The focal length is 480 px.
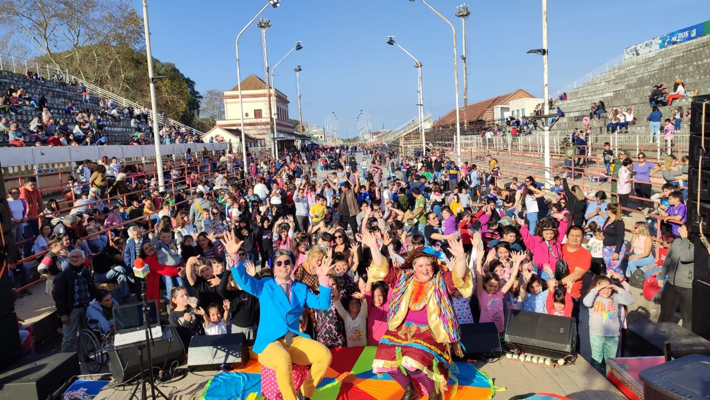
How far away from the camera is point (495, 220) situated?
9.70 metres

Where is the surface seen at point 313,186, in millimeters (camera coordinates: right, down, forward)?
(-1211, -381, 13984)

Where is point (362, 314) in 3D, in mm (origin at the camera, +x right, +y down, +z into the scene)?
(88, 1371, 5738)

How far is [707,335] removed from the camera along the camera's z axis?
4793 millimetres

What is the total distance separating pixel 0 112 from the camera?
1770 centimetres

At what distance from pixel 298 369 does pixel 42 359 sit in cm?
227

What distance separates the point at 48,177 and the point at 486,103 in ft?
167

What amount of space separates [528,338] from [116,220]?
871 cm

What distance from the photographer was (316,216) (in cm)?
1041

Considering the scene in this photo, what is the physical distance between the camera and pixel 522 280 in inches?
230

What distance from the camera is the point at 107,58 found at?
42031 millimetres

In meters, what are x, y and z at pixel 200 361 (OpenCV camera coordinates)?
(-1.67, 1.75, 5.19)

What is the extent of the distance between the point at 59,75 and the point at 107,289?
2801 cm

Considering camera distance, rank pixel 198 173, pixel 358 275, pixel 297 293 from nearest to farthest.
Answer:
1. pixel 297 293
2. pixel 358 275
3. pixel 198 173

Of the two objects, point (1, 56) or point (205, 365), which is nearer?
point (205, 365)

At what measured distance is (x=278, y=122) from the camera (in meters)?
65.8

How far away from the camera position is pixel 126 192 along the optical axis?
41.4ft

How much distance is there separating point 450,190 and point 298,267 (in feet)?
42.2

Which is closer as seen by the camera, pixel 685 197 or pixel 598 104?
pixel 685 197

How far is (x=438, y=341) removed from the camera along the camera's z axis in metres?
4.23

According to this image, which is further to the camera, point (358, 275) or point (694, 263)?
point (358, 275)

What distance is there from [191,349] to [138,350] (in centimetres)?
67

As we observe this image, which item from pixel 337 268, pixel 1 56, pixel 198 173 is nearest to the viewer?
pixel 337 268
